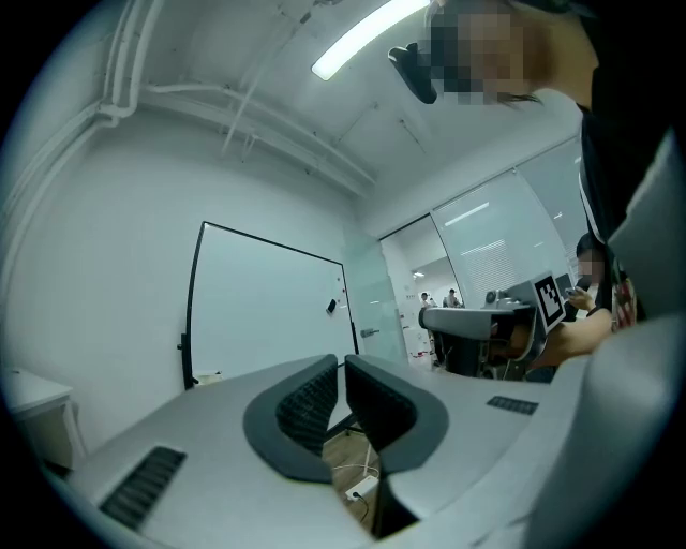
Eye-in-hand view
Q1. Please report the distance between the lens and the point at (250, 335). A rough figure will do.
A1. 65 centimeters

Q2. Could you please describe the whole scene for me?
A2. This is a wide fisheye view of an indoor room with pale walls, exposed ceiling pipes and a bright ceiling light. A grey gripper with dark jaws fills the foreground, with a whiteboard behind it and glass partitions further to the right. One person leans in at the upper right, another is seated on the right, and more people can be seen in the distance.

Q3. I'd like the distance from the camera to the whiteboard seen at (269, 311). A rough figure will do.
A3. 77 centimeters

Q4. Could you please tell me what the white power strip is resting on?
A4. The wooden-looking floor.

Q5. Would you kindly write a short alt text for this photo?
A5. A fisheye view from a gripper in a white room with a whiteboard and people nearby.

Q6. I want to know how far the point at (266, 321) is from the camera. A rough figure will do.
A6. 74 centimeters

